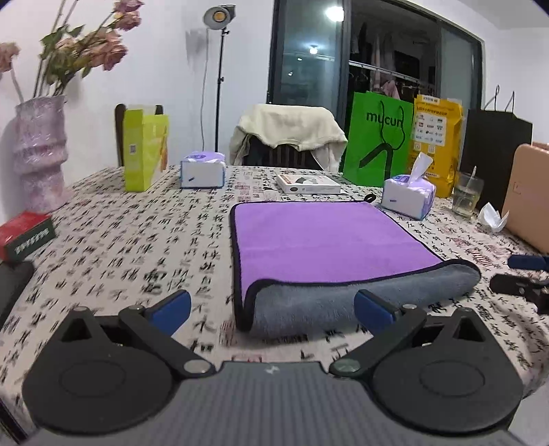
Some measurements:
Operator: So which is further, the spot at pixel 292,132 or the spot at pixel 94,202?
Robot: The spot at pixel 292,132 is the more distant one.
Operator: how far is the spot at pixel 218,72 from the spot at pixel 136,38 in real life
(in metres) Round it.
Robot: Looks like 0.9 meters.
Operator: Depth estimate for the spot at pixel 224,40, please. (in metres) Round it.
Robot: Around 1.5 meters.
